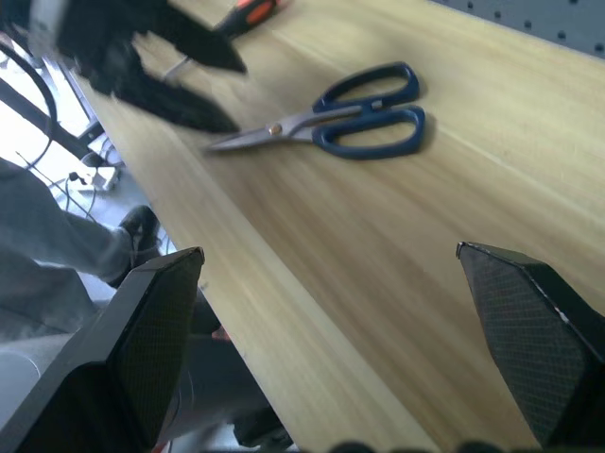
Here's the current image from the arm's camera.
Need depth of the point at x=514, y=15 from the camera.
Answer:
Estimated at 0.268 meters.
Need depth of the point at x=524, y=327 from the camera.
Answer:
Estimated at 0.074 meters.
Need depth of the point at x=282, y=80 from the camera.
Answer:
Estimated at 0.334 meters.
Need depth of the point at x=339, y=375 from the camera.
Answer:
Estimated at 0.199 meters.
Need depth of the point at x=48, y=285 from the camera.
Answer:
Estimated at 0.832 meters.
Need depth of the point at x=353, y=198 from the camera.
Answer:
Estimated at 0.251 meters.
